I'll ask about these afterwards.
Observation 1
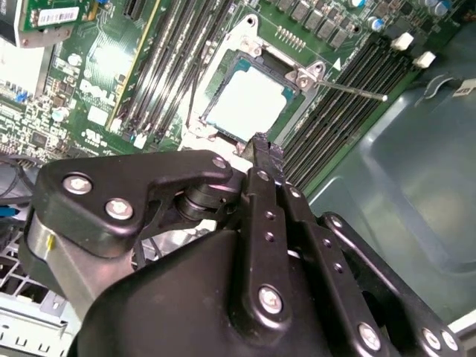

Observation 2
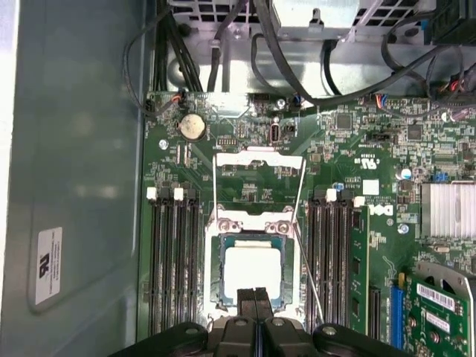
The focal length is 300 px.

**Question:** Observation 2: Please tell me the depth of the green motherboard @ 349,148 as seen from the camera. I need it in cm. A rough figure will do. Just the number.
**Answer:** 24

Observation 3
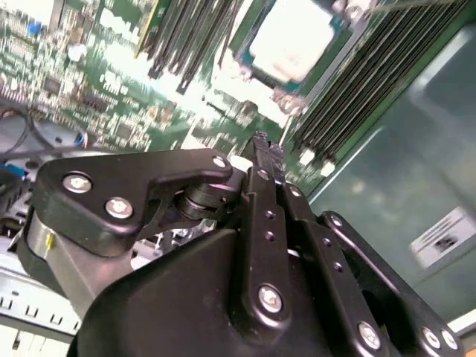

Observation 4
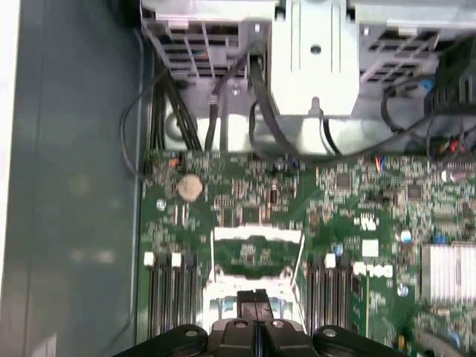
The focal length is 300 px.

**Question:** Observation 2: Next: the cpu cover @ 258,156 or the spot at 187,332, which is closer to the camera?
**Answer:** spot at 187,332

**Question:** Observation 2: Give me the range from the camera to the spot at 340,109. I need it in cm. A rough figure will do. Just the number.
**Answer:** 24

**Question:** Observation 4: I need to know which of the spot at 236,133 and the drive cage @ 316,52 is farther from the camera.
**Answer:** spot at 236,133

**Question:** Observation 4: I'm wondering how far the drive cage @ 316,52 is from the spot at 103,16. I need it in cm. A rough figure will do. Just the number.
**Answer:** 13

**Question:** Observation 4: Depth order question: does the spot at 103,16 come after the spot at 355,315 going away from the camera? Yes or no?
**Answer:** No.

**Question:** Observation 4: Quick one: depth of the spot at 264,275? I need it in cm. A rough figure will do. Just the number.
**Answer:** 23

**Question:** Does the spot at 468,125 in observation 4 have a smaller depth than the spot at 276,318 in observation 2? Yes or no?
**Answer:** No.

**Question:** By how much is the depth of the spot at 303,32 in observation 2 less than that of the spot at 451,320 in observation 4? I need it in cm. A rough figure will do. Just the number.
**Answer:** 7

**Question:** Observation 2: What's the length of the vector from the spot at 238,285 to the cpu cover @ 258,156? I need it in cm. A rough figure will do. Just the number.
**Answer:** 10

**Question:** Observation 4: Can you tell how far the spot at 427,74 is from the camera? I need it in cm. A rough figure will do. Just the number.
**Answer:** 22

